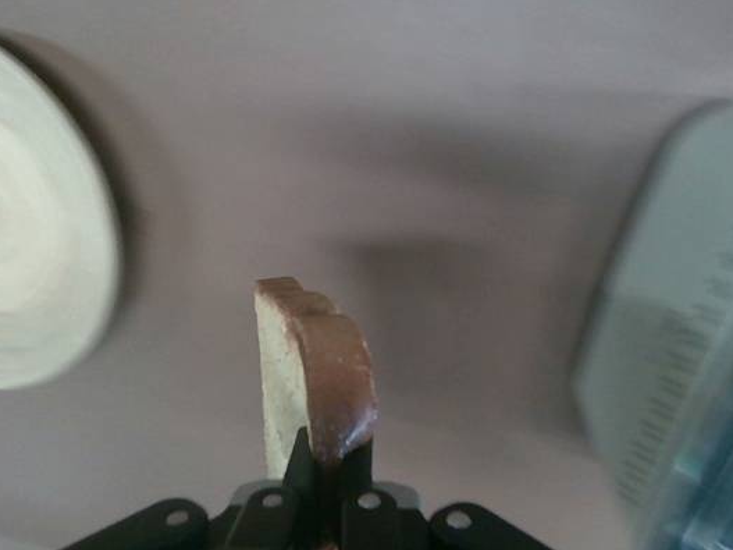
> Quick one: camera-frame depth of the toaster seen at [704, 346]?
0.240 meters
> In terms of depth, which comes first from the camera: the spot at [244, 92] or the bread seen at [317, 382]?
the bread seen at [317, 382]
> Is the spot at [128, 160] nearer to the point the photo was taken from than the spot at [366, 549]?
no
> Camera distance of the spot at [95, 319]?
0.442 meters
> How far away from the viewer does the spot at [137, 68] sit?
0.395 meters
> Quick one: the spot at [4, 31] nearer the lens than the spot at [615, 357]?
no
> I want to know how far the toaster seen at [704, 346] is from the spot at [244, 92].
0.328 meters
